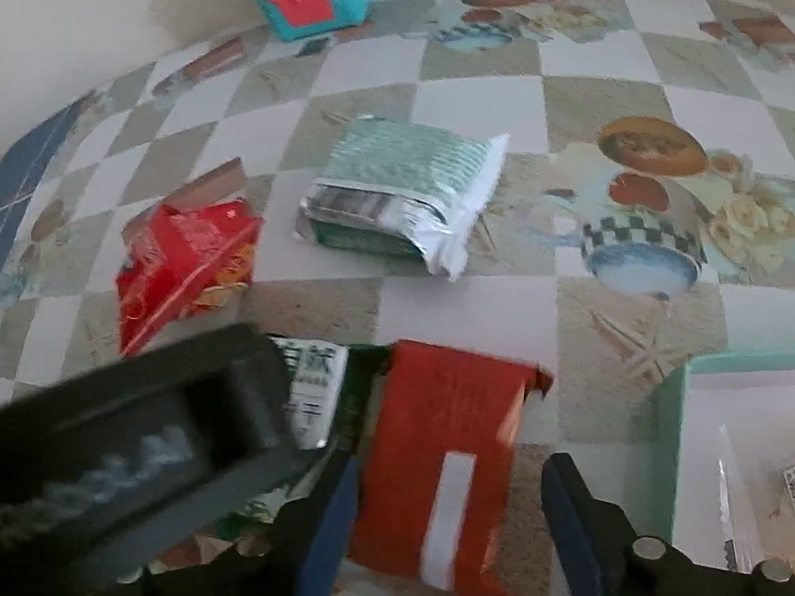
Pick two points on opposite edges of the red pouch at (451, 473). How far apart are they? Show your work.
Real size ≈ 3.9 cm
Edges: (369, 459), (508, 483)
Apparent size = sqrt((508 - 369)^2 + (483 - 459)^2) = 141 px
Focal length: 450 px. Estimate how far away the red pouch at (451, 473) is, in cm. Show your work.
Depth = focal length * real size / apparent size = 450 * 3.9 / 141 = 12.4 cm
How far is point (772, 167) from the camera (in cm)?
16.5
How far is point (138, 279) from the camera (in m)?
0.14
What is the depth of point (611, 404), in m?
0.14
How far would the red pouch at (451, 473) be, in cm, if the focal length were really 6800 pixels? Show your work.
Depth = focal length * real size / apparent size = 6800 * 3.9 / 141 = 188.1 cm
